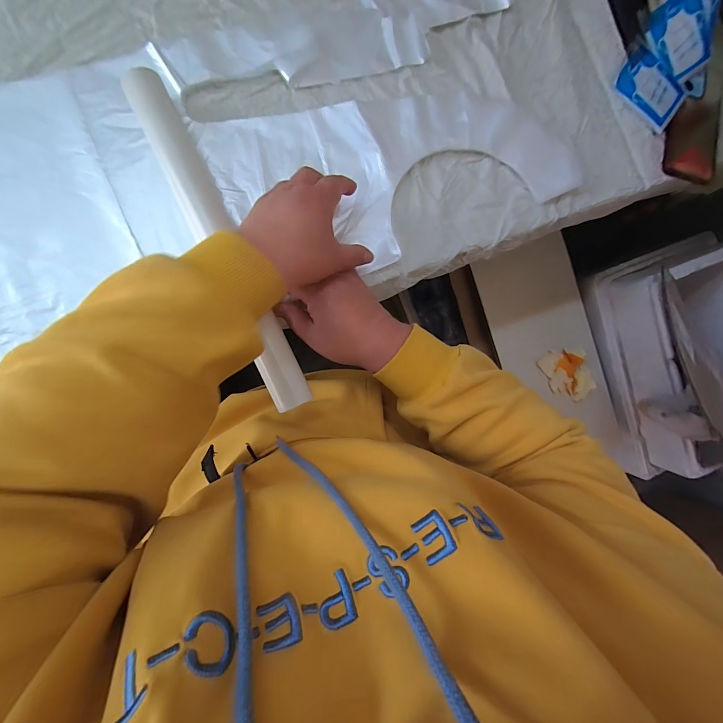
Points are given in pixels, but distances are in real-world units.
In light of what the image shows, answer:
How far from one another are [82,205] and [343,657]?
0.436 m

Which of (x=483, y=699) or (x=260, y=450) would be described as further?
(x=260, y=450)

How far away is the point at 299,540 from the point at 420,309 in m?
0.653

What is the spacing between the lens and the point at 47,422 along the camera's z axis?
0.165 m

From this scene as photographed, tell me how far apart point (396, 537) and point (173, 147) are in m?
0.397

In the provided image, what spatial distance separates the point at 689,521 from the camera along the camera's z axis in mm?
977

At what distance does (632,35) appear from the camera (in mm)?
400

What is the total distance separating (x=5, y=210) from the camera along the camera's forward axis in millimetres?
312

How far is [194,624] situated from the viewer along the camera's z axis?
0.453ft

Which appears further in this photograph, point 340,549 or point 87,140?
point 87,140

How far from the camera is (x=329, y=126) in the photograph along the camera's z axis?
36.1cm

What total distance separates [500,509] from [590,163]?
440 mm

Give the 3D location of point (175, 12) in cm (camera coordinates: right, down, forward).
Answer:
(-20.0, -37.6, 34.5)

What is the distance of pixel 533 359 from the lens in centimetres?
66.7

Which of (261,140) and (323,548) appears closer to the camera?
(323,548)

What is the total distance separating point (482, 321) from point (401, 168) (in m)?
0.363

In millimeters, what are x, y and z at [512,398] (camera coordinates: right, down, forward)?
(138, 34, 294)

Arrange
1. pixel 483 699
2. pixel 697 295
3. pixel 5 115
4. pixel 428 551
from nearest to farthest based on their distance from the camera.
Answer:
pixel 483 699, pixel 428 551, pixel 5 115, pixel 697 295

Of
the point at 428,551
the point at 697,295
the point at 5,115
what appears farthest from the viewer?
the point at 697,295

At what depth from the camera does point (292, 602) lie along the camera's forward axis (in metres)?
0.161

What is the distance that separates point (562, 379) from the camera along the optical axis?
65.6 cm

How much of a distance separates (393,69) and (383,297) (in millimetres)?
265

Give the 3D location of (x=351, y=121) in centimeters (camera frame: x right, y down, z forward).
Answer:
(-1.1, -27.0, 36.1)
